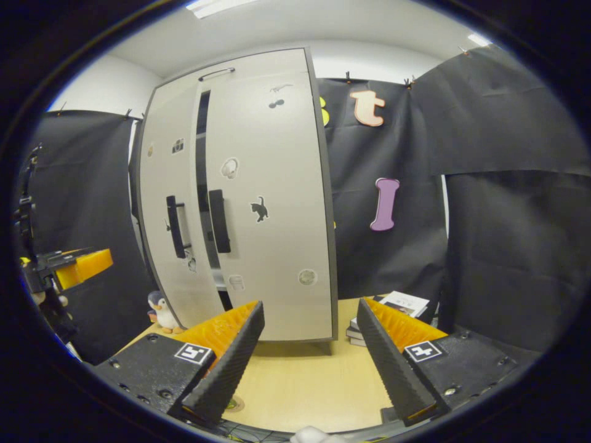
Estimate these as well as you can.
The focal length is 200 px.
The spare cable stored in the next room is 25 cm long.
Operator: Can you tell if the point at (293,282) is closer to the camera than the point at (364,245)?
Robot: Yes.
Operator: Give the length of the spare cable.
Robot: 25 cm
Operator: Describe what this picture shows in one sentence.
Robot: A fisheye view from a gripper shows a light-coloured cabinet with dark handles and stickers on a wooden surface, with black curtains, colourful letters, a toy penguin and some books around it.
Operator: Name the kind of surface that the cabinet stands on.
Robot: A light wooden tabletop
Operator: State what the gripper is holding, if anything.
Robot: Nothing; its jaws are open and empty
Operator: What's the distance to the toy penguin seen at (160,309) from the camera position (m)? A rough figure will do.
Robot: 0.56 m.
